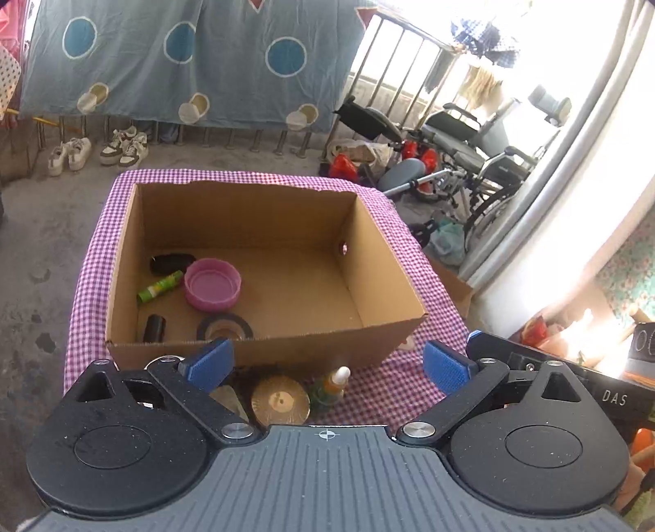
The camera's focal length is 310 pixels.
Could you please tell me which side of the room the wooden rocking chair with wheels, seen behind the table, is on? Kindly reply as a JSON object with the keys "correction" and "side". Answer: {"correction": "It is a wheelchair, not a wooden rocking chair", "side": "right"}
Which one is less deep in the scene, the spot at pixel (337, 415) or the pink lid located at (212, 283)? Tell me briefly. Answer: The spot at pixel (337, 415), I think.
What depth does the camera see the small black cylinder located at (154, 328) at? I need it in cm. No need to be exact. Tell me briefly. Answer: 28 centimetres, roughly.
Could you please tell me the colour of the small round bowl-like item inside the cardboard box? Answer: Pinkish purple
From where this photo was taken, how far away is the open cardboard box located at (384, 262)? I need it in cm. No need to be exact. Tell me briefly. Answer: Maybe 37 centimetres.
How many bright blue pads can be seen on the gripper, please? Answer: Two
